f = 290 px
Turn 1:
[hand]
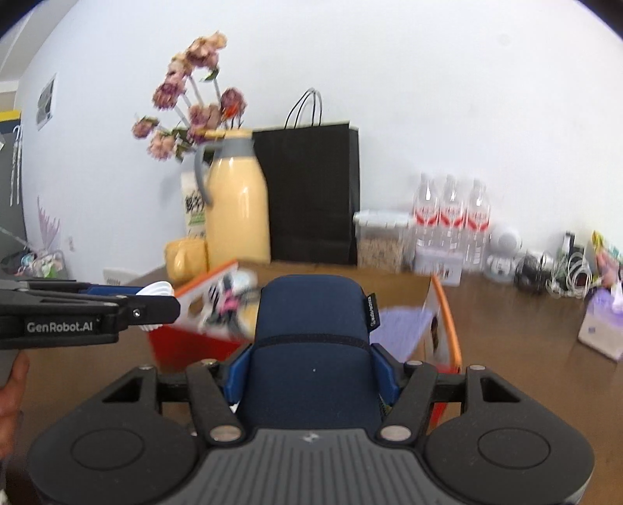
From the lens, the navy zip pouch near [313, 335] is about thirteen centimetres away.
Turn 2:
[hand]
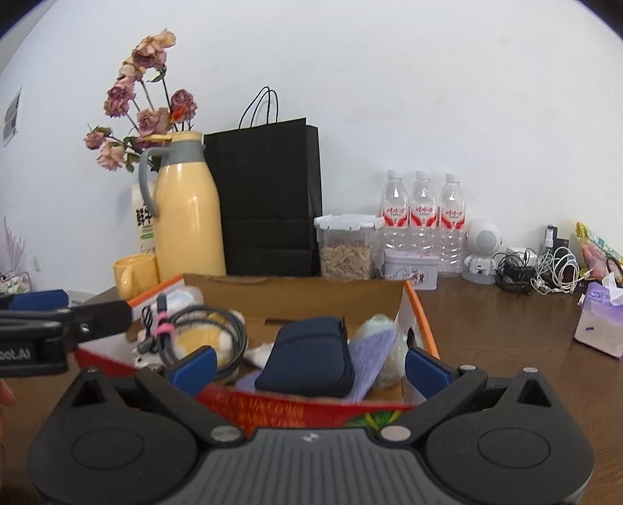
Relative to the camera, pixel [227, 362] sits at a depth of twenty-six centimetres.
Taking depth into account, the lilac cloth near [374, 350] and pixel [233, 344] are thirteen centimetres apart.
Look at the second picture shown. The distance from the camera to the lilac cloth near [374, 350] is twenty-three centimetres.
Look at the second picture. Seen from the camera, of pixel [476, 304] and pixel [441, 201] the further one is pixel [441, 201].
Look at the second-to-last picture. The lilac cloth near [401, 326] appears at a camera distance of twenty-eight centimetres.
